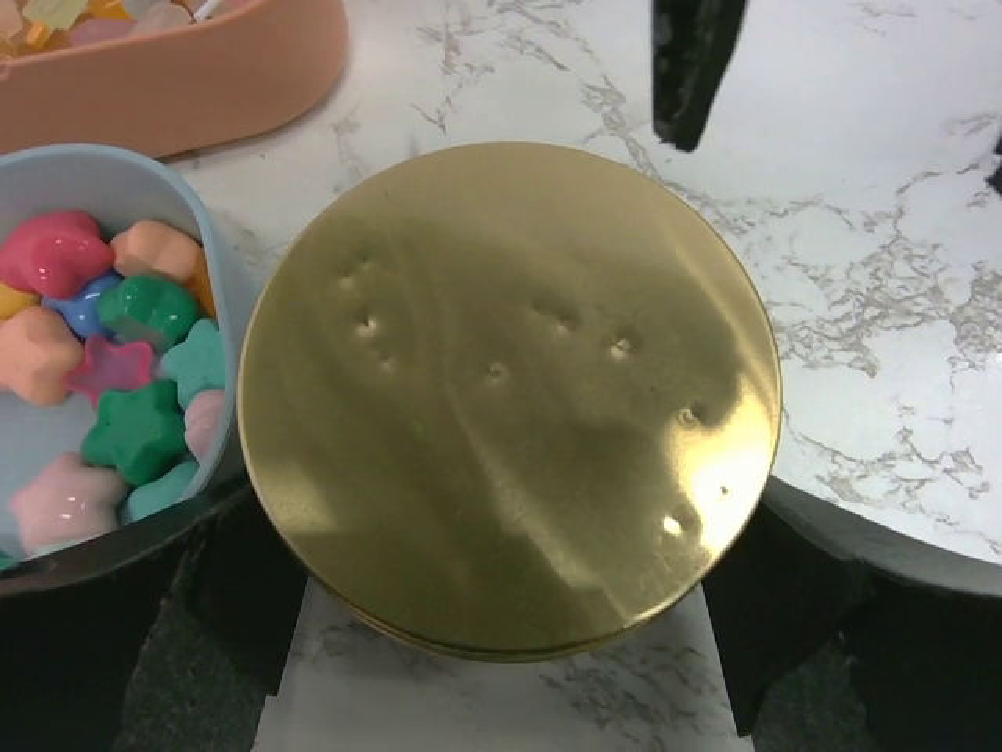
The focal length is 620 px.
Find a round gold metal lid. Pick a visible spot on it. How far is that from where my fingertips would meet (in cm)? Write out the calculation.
Where the fingertips would meet: pixel (503, 455), depth ~ 14.9 cm
Round gold metal lid: pixel (509, 398), depth ~ 8.8 cm
Forward = object depth - fingertip depth = 8.8 - 14.9 = -6.1 cm
Right of the fingertips ~ 0.2 cm
Down from the fingertips ~ -1.6 cm
Total distance = sqrt(forward**2 + right**2 + down**2) = sqrt((-6.1)**2 + 0.2**2 + (-1.6)**2) = 6.3 cm
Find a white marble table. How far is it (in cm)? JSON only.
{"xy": [877, 235], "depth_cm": 17.8}
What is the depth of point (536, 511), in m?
0.083
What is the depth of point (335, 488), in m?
0.084
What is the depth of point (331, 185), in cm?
18.6
